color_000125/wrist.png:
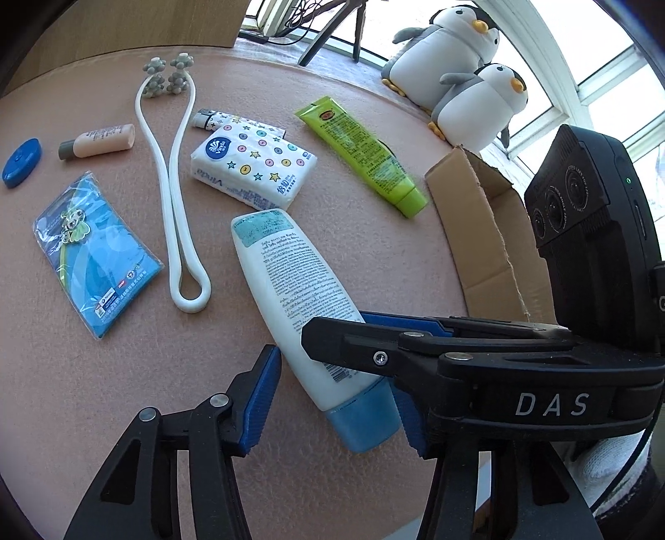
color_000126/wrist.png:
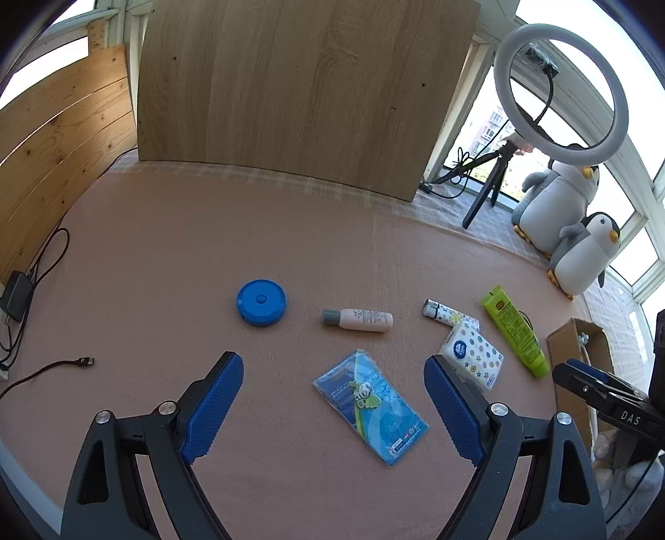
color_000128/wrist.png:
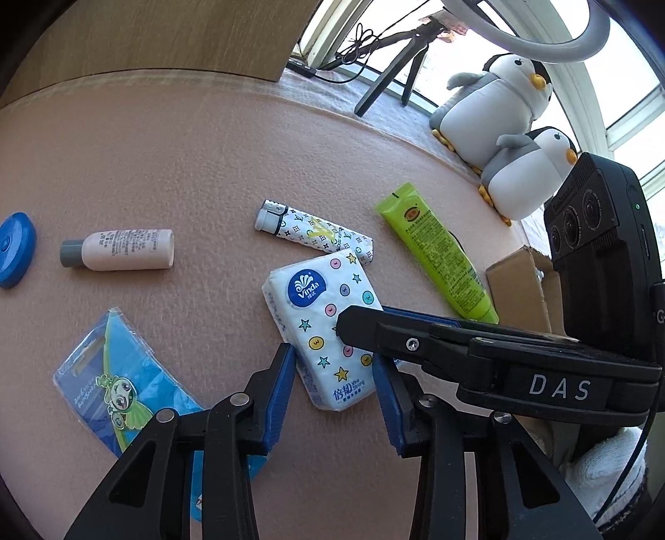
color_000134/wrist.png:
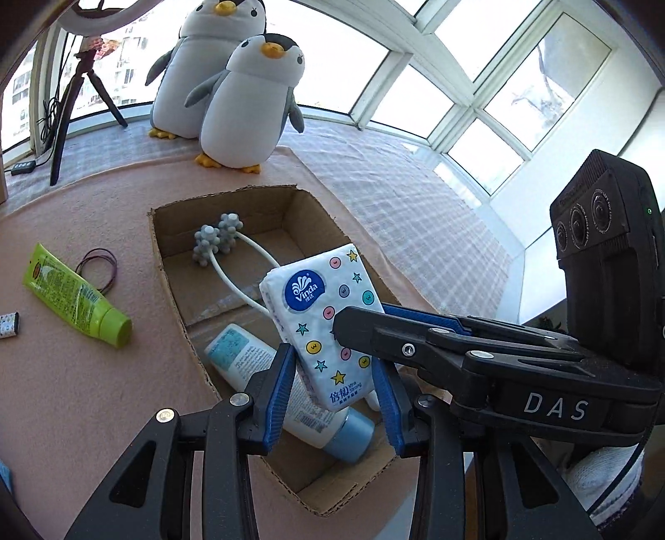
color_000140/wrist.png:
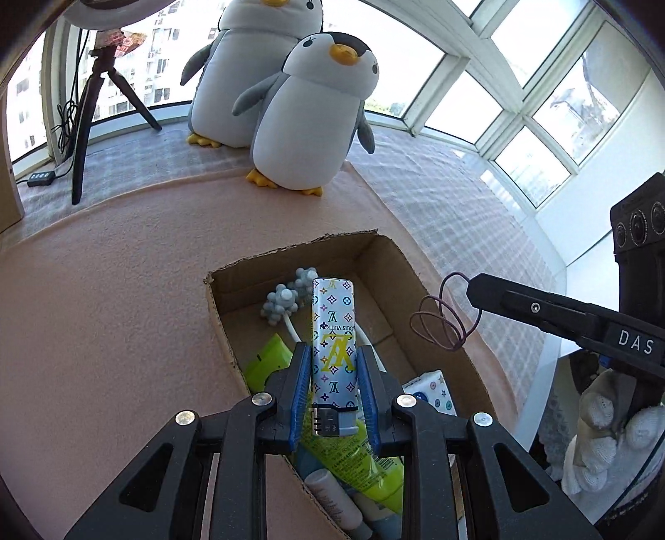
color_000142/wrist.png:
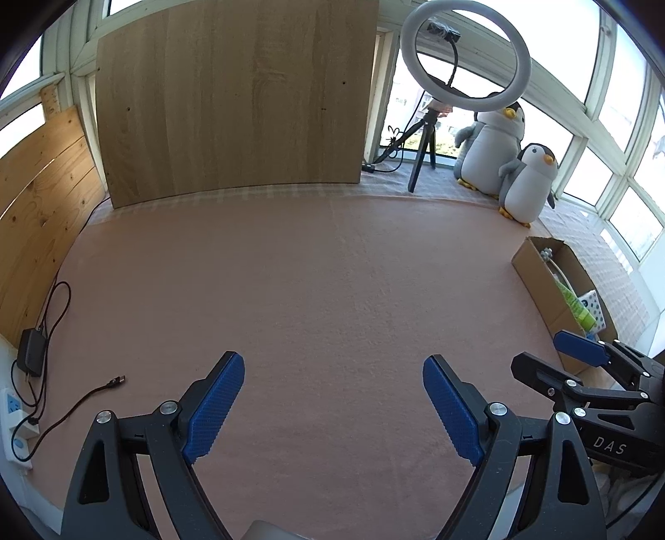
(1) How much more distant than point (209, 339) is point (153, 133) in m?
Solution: Approximately 0.069 metres.
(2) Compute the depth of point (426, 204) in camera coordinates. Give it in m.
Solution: The camera is 0.482 metres from point (426, 204).
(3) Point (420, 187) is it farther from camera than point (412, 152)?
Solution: No
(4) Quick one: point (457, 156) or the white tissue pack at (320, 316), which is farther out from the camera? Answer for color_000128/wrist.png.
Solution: I'd go with point (457, 156).
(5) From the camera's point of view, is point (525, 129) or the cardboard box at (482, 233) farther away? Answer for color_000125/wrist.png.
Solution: Farther: point (525, 129)
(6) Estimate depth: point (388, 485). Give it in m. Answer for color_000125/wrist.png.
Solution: It's roughly 0.137 metres from the lens.
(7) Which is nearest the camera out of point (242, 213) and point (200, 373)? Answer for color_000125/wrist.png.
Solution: point (200, 373)
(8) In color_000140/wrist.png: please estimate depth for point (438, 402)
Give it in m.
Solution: Roughly 0.173 metres from the viewpoint.
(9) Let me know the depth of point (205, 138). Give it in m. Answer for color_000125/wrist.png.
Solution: Roughly 0.165 metres from the viewpoint.
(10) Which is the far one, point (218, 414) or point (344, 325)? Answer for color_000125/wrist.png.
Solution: That's point (344, 325).
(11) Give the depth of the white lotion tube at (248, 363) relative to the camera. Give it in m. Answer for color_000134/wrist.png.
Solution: Approximately 0.172 metres.
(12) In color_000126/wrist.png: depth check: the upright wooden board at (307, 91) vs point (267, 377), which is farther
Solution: The farther one is the upright wooden board at (307, 91).
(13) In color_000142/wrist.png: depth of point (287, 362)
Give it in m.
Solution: Close to 0.256 metres.
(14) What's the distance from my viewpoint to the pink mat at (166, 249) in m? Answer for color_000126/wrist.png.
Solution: Approximately 0.270 metres.
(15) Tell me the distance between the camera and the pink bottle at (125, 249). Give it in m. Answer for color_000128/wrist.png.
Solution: About 0.094 metres.
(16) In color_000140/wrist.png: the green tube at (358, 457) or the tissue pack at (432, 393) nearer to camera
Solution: The green tube, by the look of it.
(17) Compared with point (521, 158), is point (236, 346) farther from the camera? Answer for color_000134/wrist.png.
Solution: No
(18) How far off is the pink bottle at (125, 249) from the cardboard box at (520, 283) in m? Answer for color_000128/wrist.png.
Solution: roughly 0.330 metres
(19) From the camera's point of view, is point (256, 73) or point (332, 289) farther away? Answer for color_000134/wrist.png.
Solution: Farther: point (256, 73)
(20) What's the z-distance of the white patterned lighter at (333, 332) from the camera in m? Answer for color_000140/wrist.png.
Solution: The camera is 0.124 metres from the white patterned lighter at (333, 332).
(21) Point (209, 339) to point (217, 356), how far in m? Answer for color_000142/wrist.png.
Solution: Best guess: 0.024 metres.
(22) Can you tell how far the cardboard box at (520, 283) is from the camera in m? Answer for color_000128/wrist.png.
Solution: It's 0.224 metres away.
